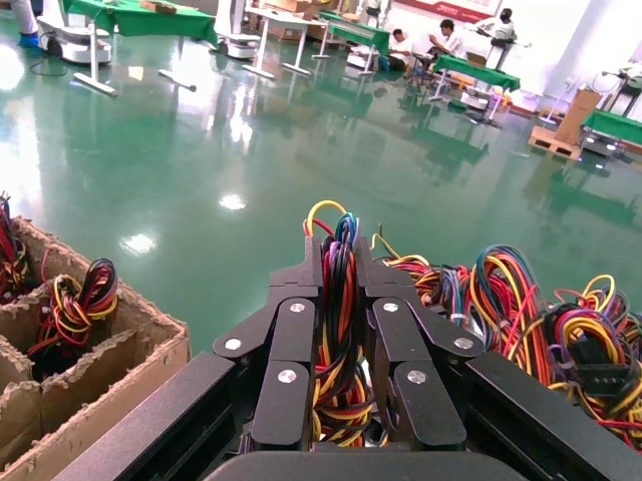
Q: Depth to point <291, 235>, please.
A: 2.56 m
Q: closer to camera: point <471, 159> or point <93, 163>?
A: point <93, 163>
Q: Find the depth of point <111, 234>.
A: 2.16 m
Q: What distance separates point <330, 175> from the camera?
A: 3.43 m
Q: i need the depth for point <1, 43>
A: 4.18 m
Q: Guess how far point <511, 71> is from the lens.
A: 7.33 m
